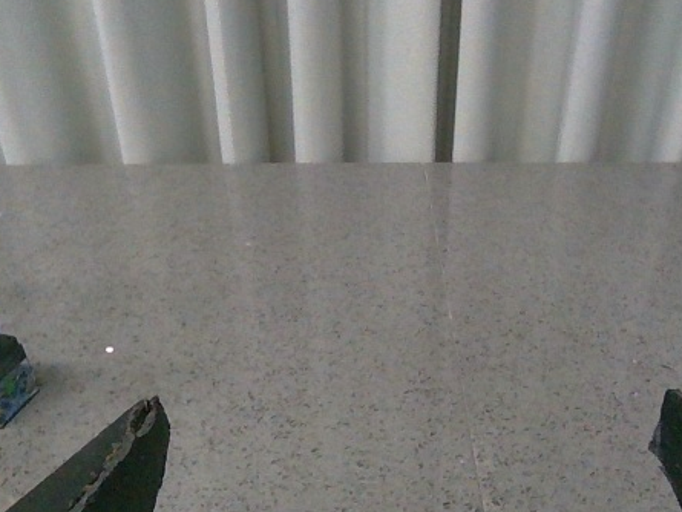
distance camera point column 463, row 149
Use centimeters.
Maybe 69.3 centimeters.

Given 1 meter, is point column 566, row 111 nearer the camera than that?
Yep.

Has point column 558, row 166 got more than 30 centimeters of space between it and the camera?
Yep.

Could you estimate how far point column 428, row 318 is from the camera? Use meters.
Point column 428, row 318 sits about 0.407 meters away.

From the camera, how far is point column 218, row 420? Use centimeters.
32.5 centimeters.

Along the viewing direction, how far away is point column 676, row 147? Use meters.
Depth: 0.679 meters.

